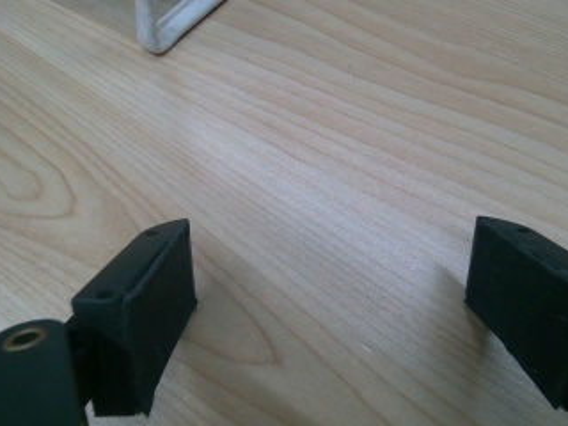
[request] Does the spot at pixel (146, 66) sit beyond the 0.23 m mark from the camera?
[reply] No
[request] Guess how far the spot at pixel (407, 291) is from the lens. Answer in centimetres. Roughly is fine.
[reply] Approximately 10 cm
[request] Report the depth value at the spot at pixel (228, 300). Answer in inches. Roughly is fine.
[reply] Approximately 4 in
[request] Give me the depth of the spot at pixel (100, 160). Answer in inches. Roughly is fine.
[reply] Approximately 5 in
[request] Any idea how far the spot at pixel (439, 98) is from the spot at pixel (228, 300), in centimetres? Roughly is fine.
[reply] Approximately 10 cm
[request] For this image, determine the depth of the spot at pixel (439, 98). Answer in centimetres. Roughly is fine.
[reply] Approximately 14 cm
